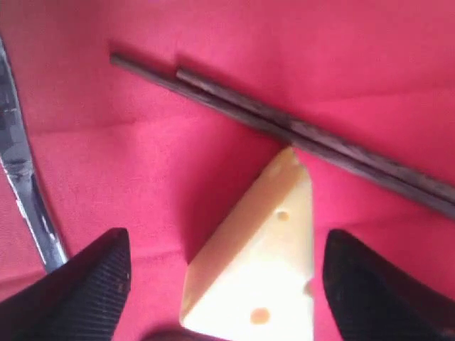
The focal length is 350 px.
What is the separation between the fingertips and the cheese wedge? 11mm
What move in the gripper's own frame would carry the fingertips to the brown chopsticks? Right by 22mm, up by 36mm and forward by 31mm
